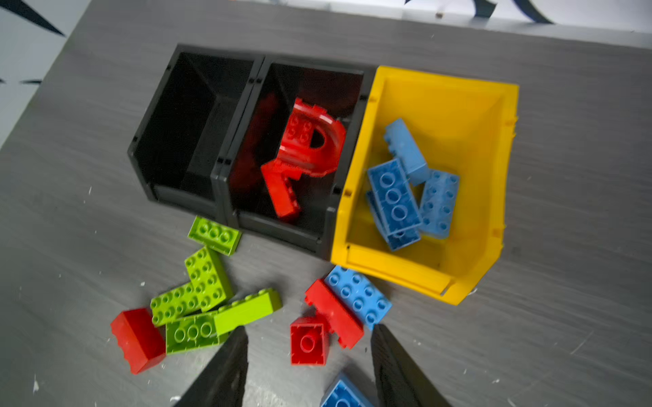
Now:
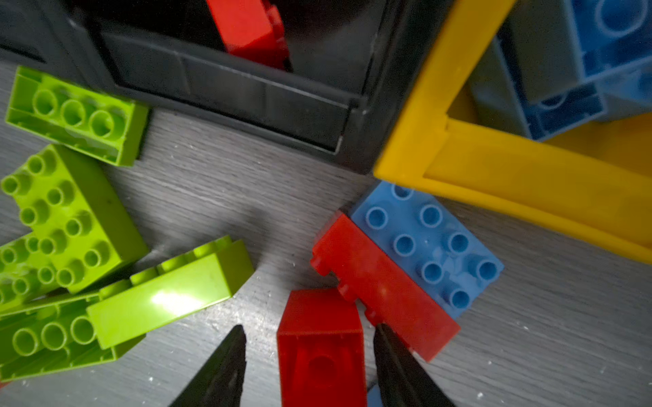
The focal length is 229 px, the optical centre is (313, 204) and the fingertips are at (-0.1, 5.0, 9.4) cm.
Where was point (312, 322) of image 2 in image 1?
[303, 323]
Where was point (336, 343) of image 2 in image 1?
[313, 331]
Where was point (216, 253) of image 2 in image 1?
[268, 292]
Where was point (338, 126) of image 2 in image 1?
[315, 244]
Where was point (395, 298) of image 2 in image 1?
[336, 316]
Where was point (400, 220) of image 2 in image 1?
[344, 281]
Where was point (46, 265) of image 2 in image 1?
[192, 298]
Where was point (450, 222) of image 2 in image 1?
[367, 282]
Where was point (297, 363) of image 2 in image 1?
[297, 339]
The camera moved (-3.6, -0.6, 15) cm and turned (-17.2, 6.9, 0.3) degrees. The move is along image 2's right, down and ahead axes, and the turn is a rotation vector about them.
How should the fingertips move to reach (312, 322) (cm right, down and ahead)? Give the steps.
Same point in image 1: (303, 323)
Lens distortion: small, but non-square pixels can throw off triangulation
Depth by eye ≈ 8.7 cm
Right of the camera ≈ 0.0 cm
Down from the camera ≈ 4.2 cm
From the fingertips = (right, down, depth) − fingertips = (0.0, 4.2, 8.7) − (-0.1, 5.0, 9.4) = (0.1, -0.8, -0.7) cm
If I closed now, would that point be between the fingertips? maybe
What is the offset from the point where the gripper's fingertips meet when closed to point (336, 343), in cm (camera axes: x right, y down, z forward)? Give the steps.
Same point in image 1: (313, 331)
Lens distortion: small, but non-square pixels can throw off triangulation
Depth by eye ≈ 8.6 cm
Right of the camera ≈ 0.9 cm
Down from the camera ≈ 4.9 cm
From the fingertips = (right, down, depth) − fingertips = (0.9, 4.9, 8.6) − (-0.1, 5.0, 9.4) = (1.0, -0.1, -0.8) cm
If I closed now, would that point be between the fingertips? yes
